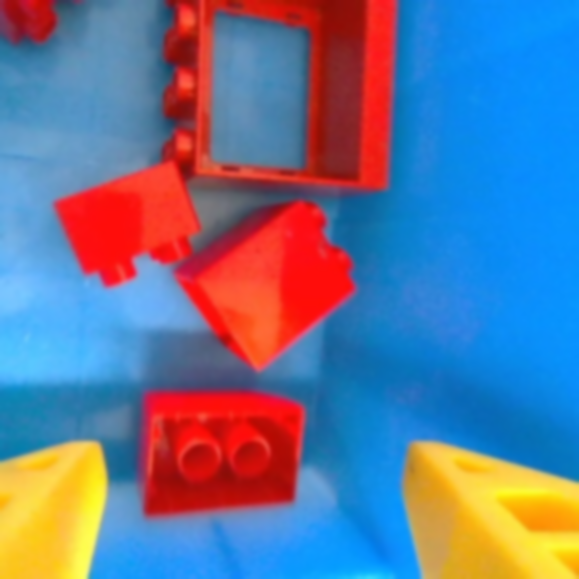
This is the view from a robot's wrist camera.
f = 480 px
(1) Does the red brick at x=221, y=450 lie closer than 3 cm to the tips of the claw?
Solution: Nope.
